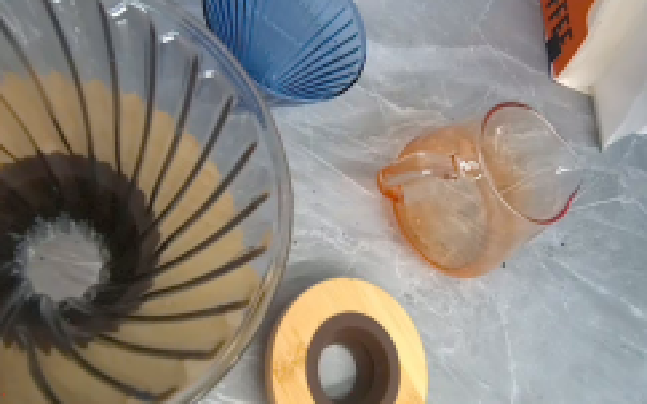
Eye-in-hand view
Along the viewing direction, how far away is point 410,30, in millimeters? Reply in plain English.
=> Point 410,30 is at a depth of 434 millimeters.
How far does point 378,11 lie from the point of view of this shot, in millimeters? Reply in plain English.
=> Seen from the camera, point 378,11 lies at a depth of 426 millimeters.
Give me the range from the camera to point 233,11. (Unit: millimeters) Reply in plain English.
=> In camera coordinates, point 233,11 has a depth of 305 millimeters.
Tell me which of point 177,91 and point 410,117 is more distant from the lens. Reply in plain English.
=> Of point 177,91 and point 410,117, the one with the larger depth is point 410,117.
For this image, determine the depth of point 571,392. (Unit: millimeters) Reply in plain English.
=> The range from the camera to point 571,392 is 382 millimeters.
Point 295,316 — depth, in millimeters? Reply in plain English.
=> Along the camera's viewing axis, point 295,316 is 283 millimeters out.
